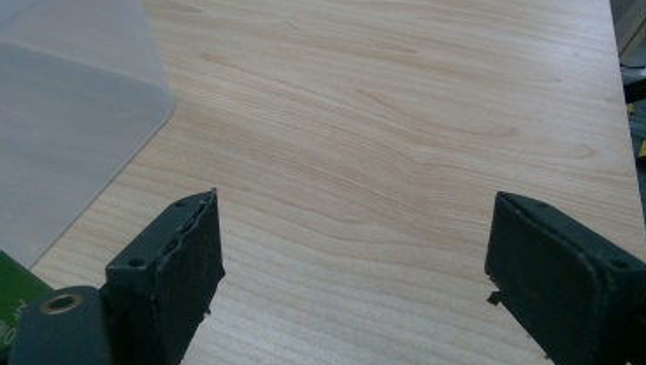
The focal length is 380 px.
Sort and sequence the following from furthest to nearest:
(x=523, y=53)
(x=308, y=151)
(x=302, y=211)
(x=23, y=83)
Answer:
1. (x=523, y=53)
2. (x=308, y=151)
3. (x=302, y=211)
4. (x=23, y=83)

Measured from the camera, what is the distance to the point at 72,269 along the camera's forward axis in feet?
0.559

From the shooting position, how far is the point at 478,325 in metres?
0.155

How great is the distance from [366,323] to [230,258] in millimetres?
67

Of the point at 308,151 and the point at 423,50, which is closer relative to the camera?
the point at 308,151

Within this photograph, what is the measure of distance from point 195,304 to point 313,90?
0.190m

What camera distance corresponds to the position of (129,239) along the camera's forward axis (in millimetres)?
180

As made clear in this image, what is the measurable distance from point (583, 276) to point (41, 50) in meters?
0.189

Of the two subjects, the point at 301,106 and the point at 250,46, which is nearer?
the point at 301,106

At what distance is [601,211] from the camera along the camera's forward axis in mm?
190

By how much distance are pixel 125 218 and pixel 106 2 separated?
99 mm

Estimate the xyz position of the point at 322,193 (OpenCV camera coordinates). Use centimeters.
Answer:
(0.0, 0.6, 19.7)

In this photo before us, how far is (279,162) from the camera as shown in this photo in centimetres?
21.0

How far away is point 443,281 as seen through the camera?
0.167m

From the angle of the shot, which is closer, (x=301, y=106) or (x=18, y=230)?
(x=18, y=230)

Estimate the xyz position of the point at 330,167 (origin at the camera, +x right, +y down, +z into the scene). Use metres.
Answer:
(0.004, -0.008, 0.208)

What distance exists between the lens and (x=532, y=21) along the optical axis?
30.3cm

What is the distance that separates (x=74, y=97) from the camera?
0.169m

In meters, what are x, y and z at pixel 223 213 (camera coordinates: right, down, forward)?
(-0.049, 0.015, 0.189)

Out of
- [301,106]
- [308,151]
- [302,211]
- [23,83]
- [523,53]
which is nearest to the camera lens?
[23,83]

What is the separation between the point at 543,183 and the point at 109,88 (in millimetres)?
226

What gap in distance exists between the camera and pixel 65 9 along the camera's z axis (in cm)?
15.1

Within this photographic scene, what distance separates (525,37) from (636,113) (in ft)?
3.673
